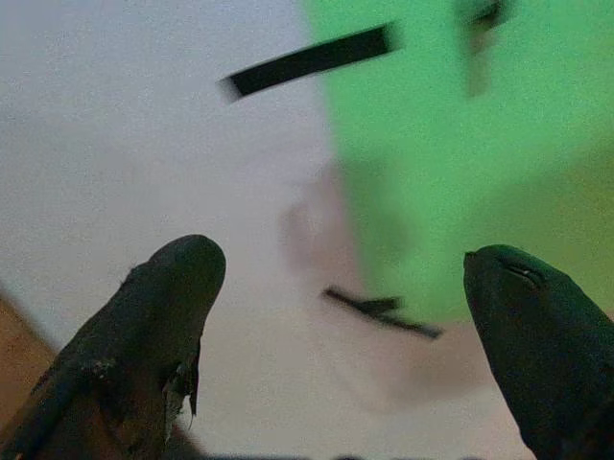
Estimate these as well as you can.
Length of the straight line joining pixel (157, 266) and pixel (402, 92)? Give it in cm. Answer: 19.4 centimeters
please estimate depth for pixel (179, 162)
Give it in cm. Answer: 27.9 centimeters
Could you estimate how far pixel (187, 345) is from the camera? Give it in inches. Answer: 3.1 inches
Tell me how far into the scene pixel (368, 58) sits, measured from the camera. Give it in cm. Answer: 22.2 centimeters
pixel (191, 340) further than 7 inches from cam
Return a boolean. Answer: false
